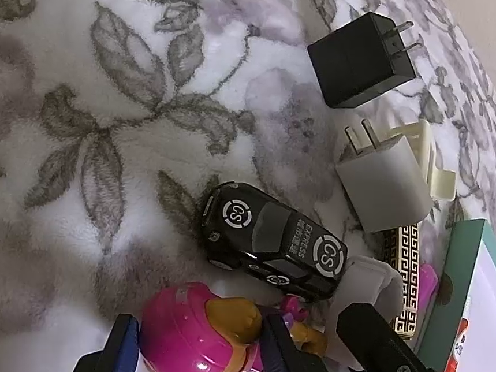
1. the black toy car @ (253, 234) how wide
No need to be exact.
The physical width of the black toy car @ (253, 234) comes out to 3 centimetres.
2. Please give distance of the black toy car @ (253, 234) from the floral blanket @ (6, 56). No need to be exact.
The black toy car @ (253, 234) and the floral blanket @ (6, 56) sit about 13 centimetres from each other.
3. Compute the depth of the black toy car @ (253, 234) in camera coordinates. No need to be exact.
The depth of the black toy car @ (253, 234) is 14 centimetres.
